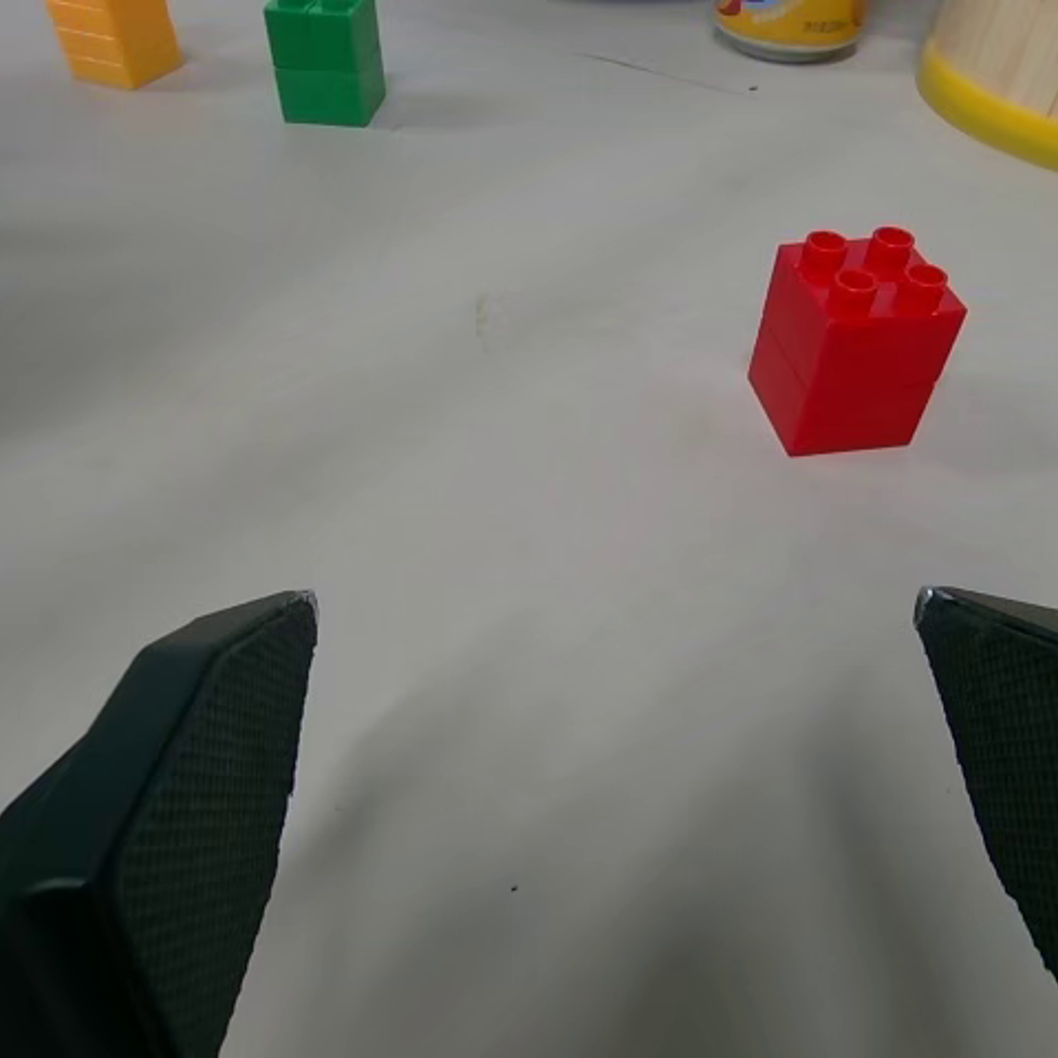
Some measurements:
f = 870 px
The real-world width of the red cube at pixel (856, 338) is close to 3.9 centimetres.
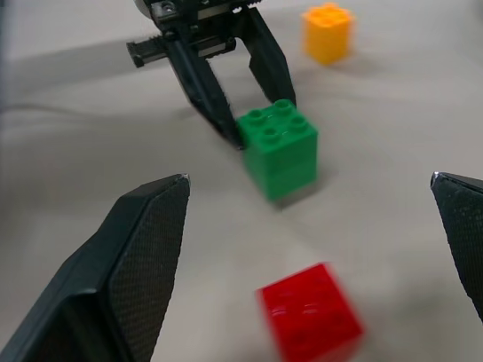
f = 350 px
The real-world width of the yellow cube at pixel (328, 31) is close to 3.9 centimetres.
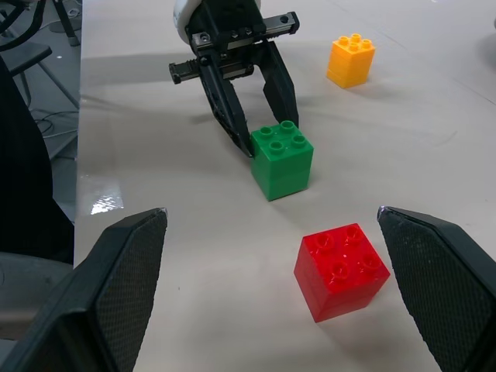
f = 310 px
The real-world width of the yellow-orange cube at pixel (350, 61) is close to 4.1 centimetres.
